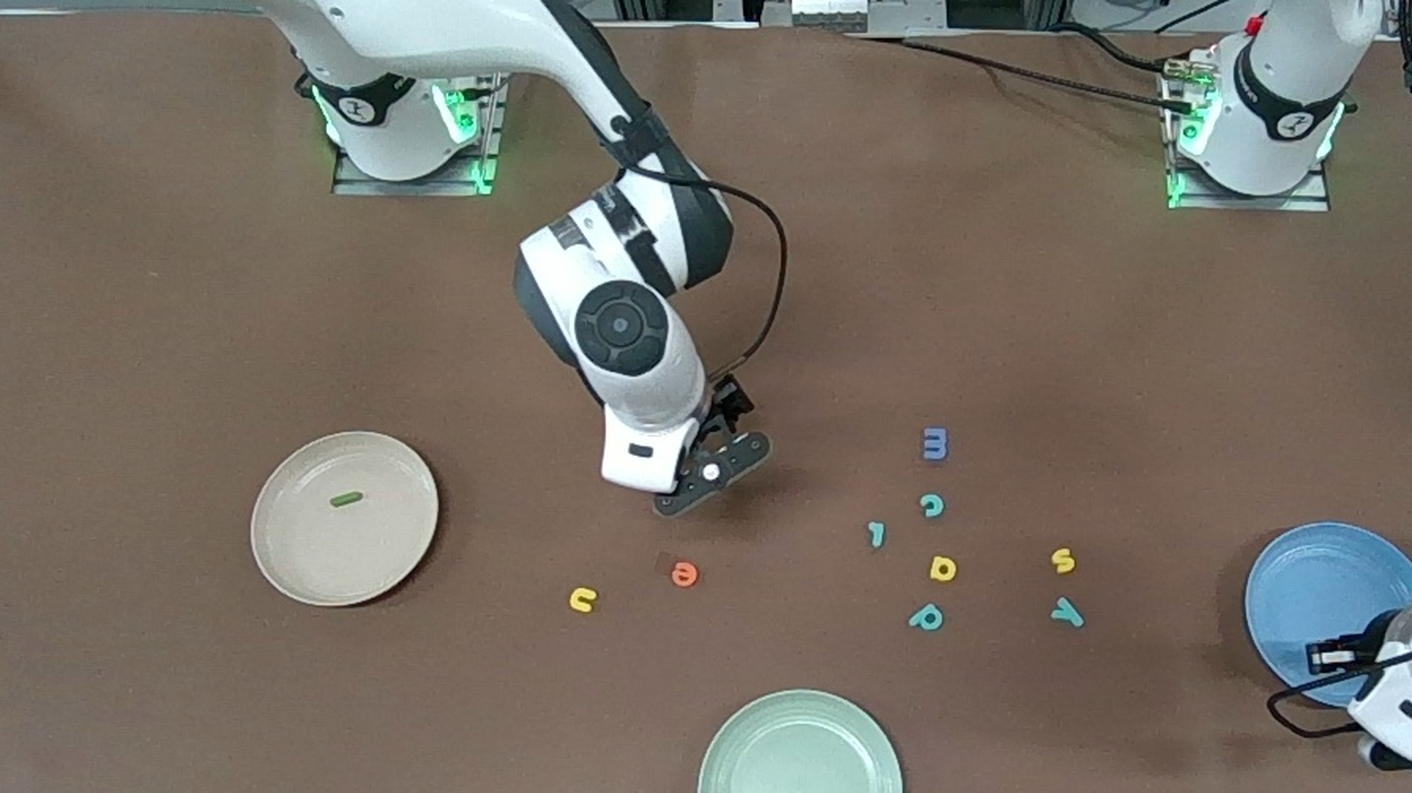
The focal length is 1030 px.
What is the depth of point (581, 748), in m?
1.05
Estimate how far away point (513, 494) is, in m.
1.14
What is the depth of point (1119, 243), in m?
1.24
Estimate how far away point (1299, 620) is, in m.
1.08
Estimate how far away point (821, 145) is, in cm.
127.6
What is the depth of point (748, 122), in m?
1.29
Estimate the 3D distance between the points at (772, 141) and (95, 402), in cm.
84.6
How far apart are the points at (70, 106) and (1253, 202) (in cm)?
148.0
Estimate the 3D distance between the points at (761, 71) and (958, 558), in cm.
68.8
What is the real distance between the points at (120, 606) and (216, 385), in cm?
26.8
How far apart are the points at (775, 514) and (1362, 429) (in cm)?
67.0
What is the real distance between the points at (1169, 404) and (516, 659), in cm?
77.4
